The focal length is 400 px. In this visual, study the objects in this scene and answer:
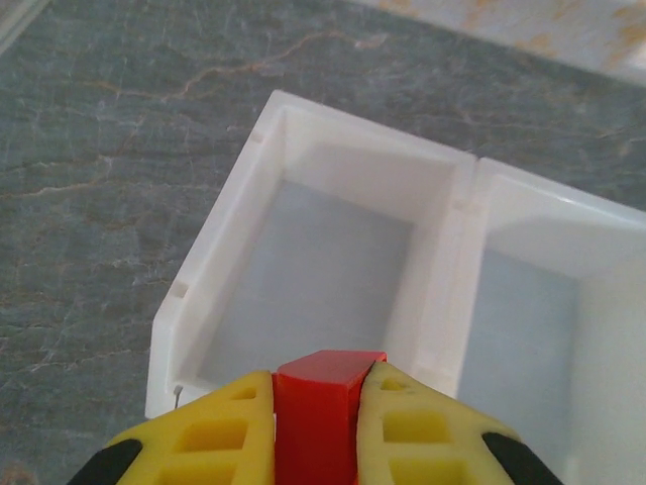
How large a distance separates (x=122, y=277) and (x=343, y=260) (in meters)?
0.144

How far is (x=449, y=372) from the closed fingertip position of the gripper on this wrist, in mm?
97

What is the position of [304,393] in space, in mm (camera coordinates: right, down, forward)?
(-3, 28, 74)

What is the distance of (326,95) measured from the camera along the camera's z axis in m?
0.328

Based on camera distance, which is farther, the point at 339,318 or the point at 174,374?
the point at 339,318

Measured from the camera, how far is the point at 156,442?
0.062 meters

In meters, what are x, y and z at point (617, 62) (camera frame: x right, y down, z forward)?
(0.288, -0.174, 0.379)

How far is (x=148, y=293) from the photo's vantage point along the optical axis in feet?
0.822

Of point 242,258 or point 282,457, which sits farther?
point 242,258

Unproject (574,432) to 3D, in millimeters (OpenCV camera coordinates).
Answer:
(152, 112, 233)

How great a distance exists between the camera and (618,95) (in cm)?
36.1

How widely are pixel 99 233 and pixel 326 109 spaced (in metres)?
0.170

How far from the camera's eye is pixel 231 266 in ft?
0.738

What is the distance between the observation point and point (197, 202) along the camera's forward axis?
27.9cm

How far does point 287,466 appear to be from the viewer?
0.075m

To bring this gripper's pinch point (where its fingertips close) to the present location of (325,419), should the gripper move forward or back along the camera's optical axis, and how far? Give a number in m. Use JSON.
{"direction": "back", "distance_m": 0.020}

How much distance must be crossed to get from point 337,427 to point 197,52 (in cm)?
34.3

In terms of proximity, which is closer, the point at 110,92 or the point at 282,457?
the point at 282,457

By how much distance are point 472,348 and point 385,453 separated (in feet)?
0.714

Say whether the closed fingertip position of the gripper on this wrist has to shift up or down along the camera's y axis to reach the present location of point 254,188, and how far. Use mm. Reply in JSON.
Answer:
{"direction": "up", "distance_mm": 65}

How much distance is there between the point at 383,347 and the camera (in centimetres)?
24.8

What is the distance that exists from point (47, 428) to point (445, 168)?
0.262 metres

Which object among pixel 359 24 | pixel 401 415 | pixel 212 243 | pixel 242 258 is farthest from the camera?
pixel 359 24

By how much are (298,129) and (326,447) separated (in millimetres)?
191

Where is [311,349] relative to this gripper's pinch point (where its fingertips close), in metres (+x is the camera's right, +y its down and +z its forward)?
(-0.005, 0.030, 0.150)

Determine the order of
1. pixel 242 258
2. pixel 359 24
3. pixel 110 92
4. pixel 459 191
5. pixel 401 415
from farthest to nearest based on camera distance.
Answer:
pixel 359 24 → pixel 110 92 → pixel 242 258 → pixel 459 191 → pixel 401 415

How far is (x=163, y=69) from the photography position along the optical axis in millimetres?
323
